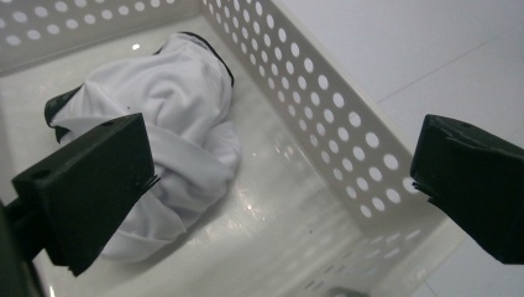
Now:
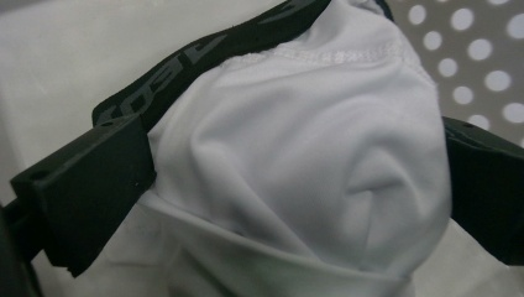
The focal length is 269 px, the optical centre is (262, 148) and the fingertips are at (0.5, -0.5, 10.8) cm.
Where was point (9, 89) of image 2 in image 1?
[9, 108]
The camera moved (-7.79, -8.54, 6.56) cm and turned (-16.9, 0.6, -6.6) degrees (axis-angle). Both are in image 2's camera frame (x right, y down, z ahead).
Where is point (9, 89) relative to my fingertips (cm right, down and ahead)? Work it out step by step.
Match in image 1: (9, 108)
Lens distortion: small
With the camera's turn undone = (9, 108) rotated by (16.9, -0.6, 6.6) degrees = (-14, -15)
Parallax in y = -15 - 89 = -104 px
Pixels from centre = -15 - 148 = -163 px
Depth = (focal length * move down - pixels from centre * move ahead) / parallax = (269 * (-8.54) - (-163) * 6.56) / (-104) = (-2297.26 - (-1069.28)) / (-104) = -1227.98 / (-104) = 11.8 cm
Right of the camera = (x - centre x) * depth / focal length = (9 - 262) * 11.8 / 269 = -11.1 cm
Down from the camera = (y - centre y) * depth / focal length = (89 - 148) * 11.8 / 269 = -2.6 cm
From the fingertips = (right, down, depth) - fingertips = (-11.1, -2.6, 11.8) - (0.5, -0.5, 10.8) = (-11.6, -2.1, 1.0) cm
Between the fingers? no
